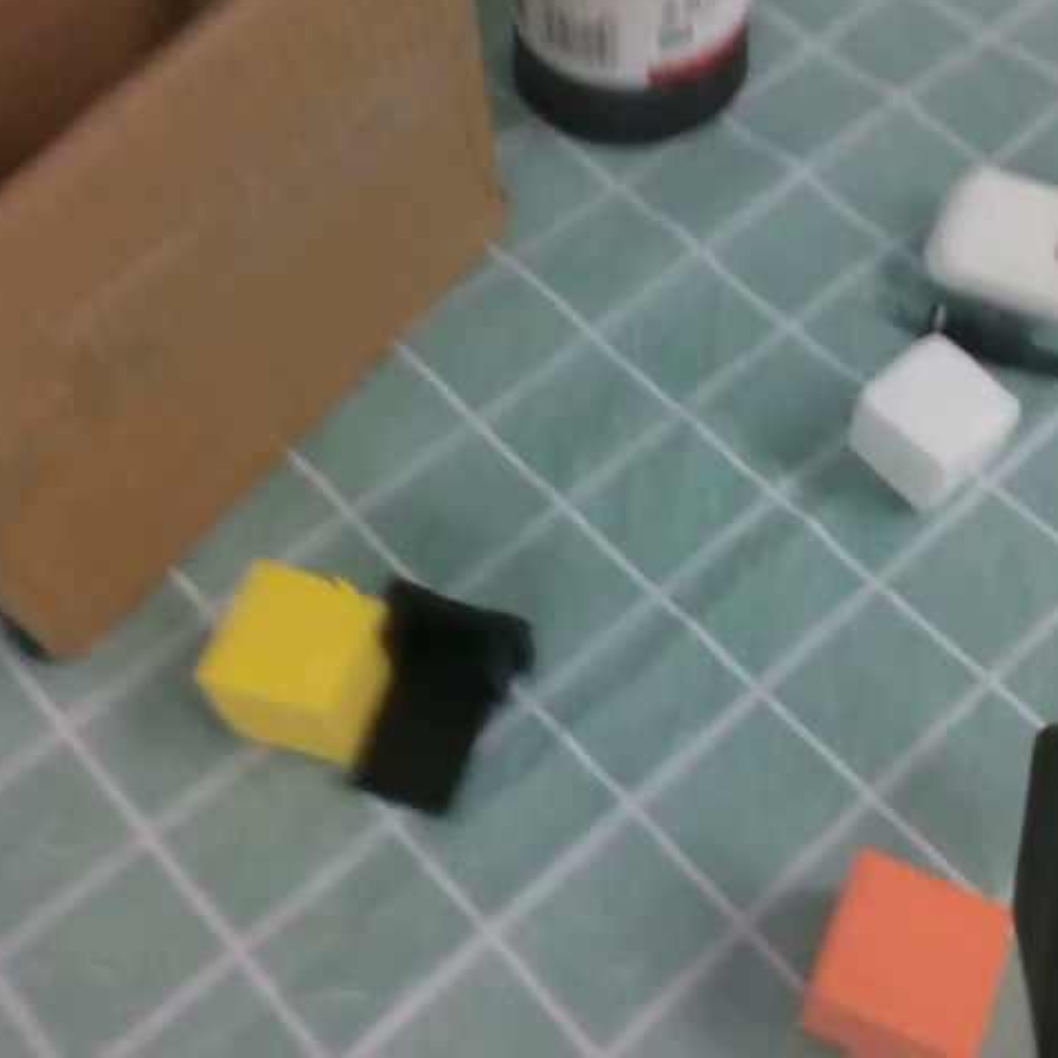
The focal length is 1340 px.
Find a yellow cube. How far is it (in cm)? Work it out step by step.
Pixel: (297, 673)
Opposite edges: (264, 739), (336, 579)
Size in the image = √((336 - 264)² + (739 - 579)²) = 175 px
Actual size ≈ 5.0 cm
Distance from the camera = focal length × actual size / size in the image = 1340 × 5.0 / 175 = 38.3 cm
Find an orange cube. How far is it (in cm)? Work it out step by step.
Pixel: (905, 981)
Opposite edges: (827, 940), (993, 998)
Size in the image = √((993 - 827)² + (998 - 940)²) = 176 px
Actual size ≈ 3.8 cm
Distance from the camera = focal length × actual size / size in the image = 1340 × 3.8 / 176 = 28.9 cm
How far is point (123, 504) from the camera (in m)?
0.374
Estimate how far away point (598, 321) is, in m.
0.453
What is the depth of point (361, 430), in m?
0.433
